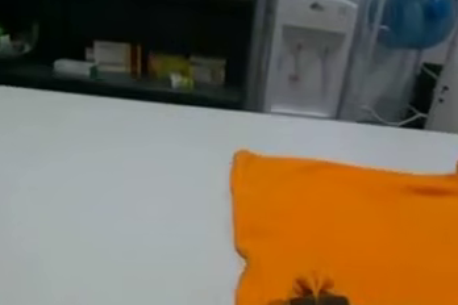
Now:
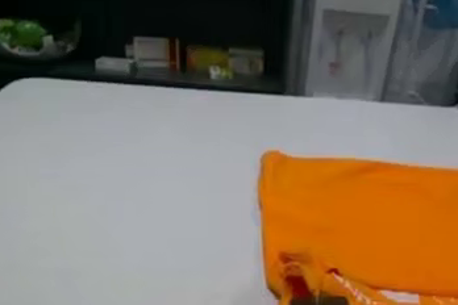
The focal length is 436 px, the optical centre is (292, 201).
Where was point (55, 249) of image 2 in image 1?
[27, 248]
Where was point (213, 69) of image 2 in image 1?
[175, 76]
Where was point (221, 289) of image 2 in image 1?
[176, 284]
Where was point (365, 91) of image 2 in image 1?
[322, 103]
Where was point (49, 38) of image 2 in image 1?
[5, 38]
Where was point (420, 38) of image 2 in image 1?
[374, 56]
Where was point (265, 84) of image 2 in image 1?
[226, 94]
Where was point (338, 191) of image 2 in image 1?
[282, 201]
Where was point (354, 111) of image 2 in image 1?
[303, 127]
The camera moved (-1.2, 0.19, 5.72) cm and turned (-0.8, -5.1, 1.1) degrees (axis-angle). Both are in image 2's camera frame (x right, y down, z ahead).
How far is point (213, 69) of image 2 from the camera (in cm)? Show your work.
Match in image 1: (175, 76)
Lens distortion: small
Without the rotation = (175, 76) rotated by (0.8, 5.1, -1.1) degrees = (213, 74)
Shift in y = 74 − 69 = 5 px, too small to triangulate
Depth by eye ≈ 167.1 cm
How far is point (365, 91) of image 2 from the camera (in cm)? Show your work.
Match in image 1: (322, 103)
Lens distortion: small
Without the rotation = (322, 103) rotated by (0.8, 5.1, -1.1) degrees = (360, 95)
Shift in x = 360 − 365 = -5 px, too small to triangulate
Depth by eye ≈ 163.2 cm
